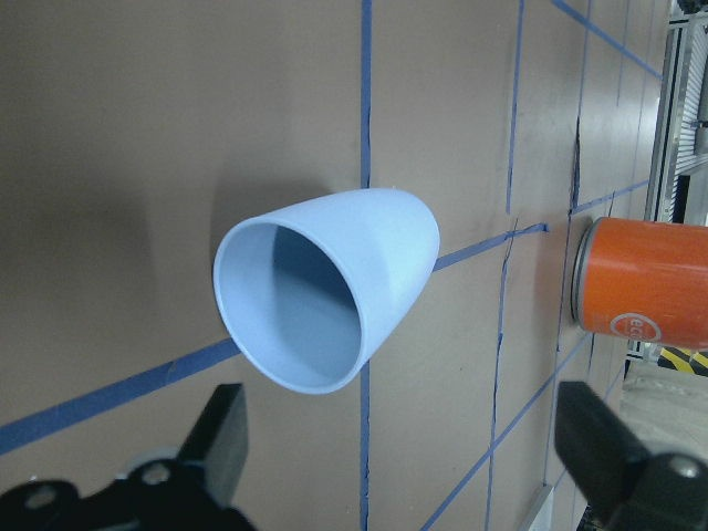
Using depth, how far is the point at <60, 310> from the point at <287, 480>? Round it.
=> 17 cm
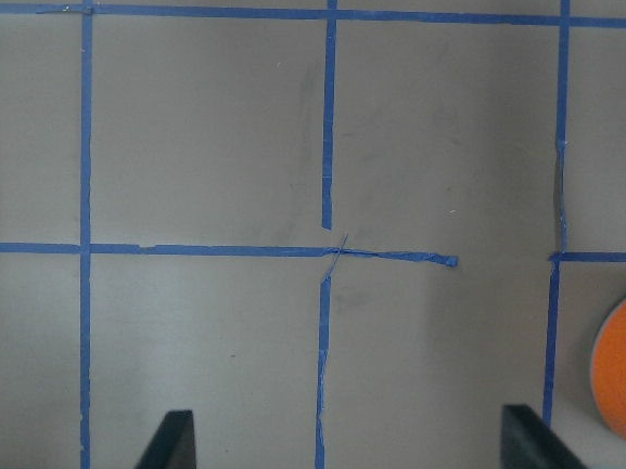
Using depth, how far is the point at <609, 49> from the point at <341, 191>? Round it.
=> 31 cm
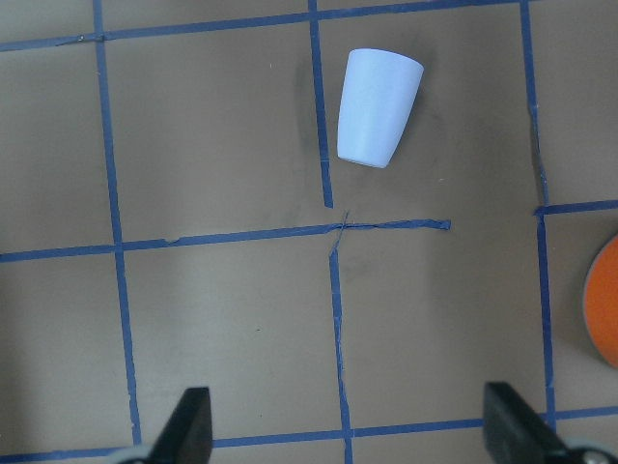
Using depth, how far is the point at <392, 254> from the point at <444, 443>? Round it.
=> 23 cm
